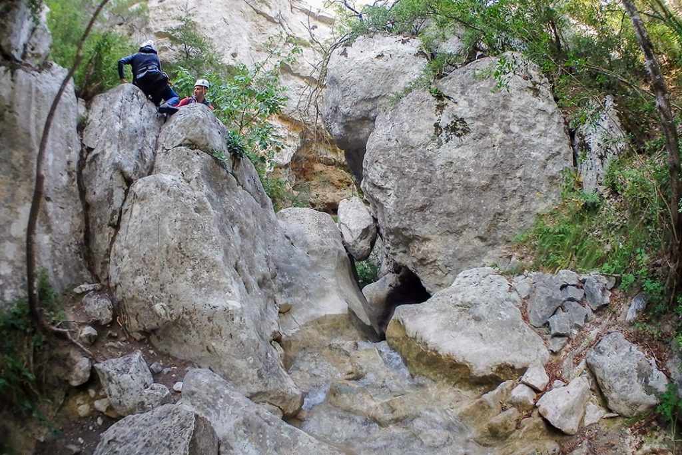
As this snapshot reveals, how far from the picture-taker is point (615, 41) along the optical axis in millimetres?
8383

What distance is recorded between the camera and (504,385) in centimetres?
561

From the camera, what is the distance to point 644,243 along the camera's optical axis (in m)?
5.89

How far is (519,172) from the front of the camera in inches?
331

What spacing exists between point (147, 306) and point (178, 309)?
31 cm

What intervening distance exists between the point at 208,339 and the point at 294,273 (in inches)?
112

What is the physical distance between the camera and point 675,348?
16.2ft

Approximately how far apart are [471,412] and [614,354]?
1605 millimetres

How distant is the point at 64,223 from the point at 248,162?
3306 mm

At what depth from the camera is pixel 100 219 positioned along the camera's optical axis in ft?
18.4

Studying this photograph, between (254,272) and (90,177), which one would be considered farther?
(254,272)

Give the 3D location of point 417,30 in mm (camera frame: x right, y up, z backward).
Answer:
(1654, 4238, -10742)

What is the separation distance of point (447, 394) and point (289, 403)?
1.91m

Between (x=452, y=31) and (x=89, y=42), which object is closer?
(x=89, y=42)

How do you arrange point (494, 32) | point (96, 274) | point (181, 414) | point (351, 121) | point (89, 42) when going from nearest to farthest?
1. point (181, 414)
2. point (96, 274)
3. point (89, 42)
4. point (494, 32)
5. point (351, 121)

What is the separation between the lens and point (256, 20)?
61.0 feet

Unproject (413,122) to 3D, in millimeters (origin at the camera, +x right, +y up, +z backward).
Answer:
(1364, 1955, -9344)

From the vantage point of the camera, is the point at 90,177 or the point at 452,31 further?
the point at 452,31

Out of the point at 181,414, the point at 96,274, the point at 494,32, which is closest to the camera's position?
the point at 181,414

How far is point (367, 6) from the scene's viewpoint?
11258mm

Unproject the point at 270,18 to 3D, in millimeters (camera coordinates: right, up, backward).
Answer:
(-2657, 7809, -18719)

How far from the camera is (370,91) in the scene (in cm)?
1042

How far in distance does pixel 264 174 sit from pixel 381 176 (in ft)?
9.28
